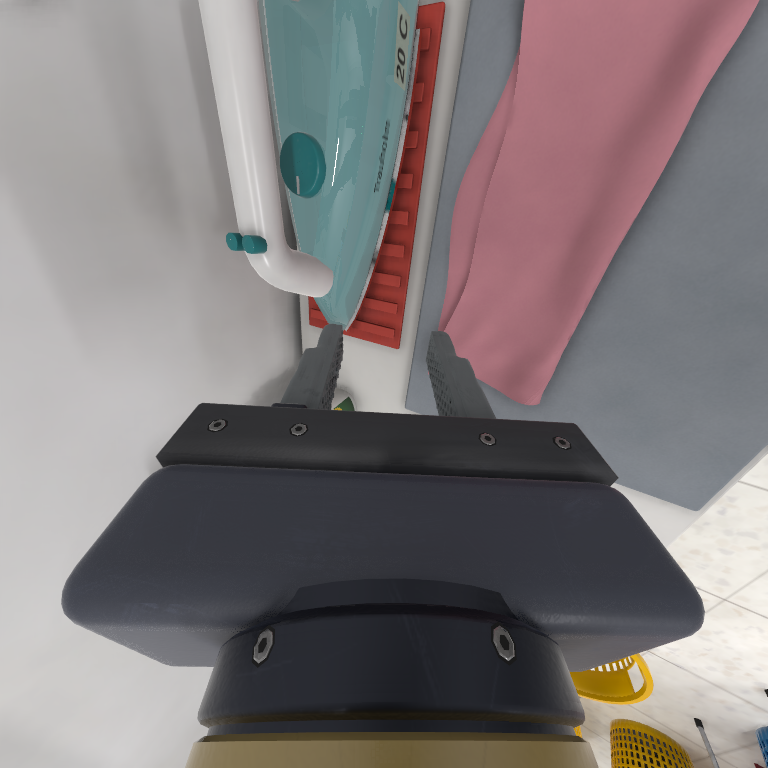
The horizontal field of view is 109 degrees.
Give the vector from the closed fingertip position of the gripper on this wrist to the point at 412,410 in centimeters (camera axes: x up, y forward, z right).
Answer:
(-6.0, 20.1, 3.7)

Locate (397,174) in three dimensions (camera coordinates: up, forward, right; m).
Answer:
(0.194, 0.252, 0.012)

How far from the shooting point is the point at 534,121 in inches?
7.98

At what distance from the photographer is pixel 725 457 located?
9.26 inches

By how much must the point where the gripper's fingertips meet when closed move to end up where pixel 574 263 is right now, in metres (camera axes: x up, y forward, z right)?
(0.073, 0.059, 0.153)

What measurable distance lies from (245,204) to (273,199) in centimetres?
1.9

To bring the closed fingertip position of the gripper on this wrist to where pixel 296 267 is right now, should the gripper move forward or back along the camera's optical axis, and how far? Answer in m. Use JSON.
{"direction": "forward", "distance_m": 0.058}

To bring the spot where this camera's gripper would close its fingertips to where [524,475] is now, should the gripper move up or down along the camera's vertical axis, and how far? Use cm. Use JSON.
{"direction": "down", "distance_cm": 4.7}

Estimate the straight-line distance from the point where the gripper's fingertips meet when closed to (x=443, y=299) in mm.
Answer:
153

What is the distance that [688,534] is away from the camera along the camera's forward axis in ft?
3.430

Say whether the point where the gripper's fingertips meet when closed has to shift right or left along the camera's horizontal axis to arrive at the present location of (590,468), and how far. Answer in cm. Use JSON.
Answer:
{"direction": "right", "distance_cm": 5.1}

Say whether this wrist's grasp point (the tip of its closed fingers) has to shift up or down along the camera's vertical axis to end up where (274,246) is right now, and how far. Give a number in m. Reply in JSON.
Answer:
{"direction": "up", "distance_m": 0.075}

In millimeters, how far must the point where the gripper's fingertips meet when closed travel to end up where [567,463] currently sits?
113

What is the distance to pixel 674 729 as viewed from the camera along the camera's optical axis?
1474 mm

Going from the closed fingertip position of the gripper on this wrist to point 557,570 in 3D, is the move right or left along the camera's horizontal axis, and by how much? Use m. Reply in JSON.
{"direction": "right", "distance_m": 0.030}

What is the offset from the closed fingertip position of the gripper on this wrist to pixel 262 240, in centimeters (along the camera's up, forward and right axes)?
(7.5, 2.8, -8.6)

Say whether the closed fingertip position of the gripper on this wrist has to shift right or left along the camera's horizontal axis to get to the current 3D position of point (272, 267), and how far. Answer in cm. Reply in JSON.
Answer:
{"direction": "left", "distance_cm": 8.6}

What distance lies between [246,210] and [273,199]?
20mm

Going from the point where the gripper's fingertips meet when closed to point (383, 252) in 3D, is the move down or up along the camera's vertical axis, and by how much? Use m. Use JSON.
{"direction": "up", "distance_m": 0.117}

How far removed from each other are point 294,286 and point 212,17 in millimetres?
139
